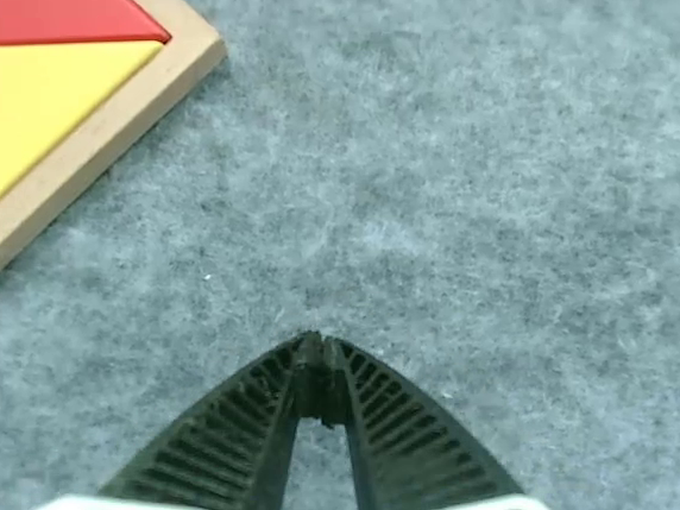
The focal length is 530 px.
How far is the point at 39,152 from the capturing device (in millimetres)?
141

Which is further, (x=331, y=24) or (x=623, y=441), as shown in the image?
(x=331, y=24)

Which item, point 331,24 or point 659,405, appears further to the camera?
point 331,24

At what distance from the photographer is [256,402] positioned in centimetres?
10.4

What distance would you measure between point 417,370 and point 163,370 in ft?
0.211

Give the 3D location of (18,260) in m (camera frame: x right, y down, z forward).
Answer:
(-0.086, 0.002, 0.146)

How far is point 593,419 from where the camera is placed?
0.427ft

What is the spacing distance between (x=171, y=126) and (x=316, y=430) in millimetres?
91

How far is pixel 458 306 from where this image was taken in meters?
0.135

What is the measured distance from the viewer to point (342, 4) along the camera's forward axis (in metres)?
0.153

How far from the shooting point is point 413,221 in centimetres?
13.9

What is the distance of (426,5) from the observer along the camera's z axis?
151 millimetres

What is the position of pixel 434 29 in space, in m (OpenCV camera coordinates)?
(0.027, -0.063, 0.149)

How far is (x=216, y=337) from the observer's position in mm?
139

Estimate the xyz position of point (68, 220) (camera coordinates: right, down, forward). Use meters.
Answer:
(-0.073, -0.009, 0.148)

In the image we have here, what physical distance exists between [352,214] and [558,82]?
0.066 m

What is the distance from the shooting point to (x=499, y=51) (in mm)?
146

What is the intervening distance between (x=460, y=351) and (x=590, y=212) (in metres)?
0.049

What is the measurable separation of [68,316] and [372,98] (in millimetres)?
99

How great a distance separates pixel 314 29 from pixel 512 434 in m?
0.121
